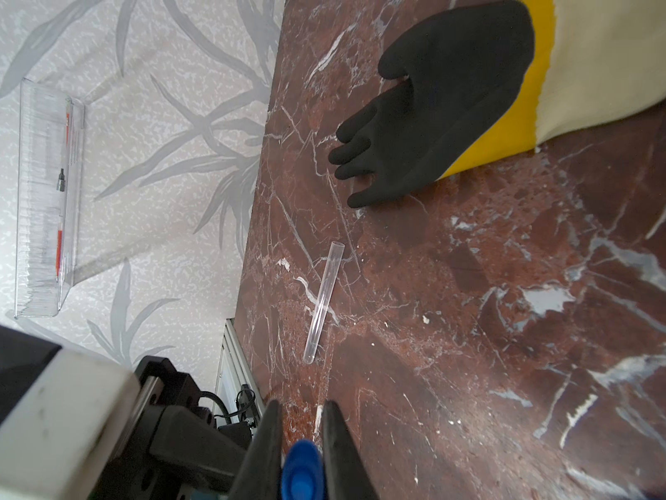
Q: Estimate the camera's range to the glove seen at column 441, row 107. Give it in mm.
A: 212 mm
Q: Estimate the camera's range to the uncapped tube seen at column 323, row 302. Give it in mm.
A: 334 mm
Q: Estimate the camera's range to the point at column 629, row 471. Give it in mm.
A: 139 mm
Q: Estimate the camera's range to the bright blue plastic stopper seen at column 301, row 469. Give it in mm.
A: 78 mm
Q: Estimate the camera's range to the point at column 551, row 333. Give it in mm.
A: 164 mm
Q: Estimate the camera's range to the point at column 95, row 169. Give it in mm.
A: 492 mm
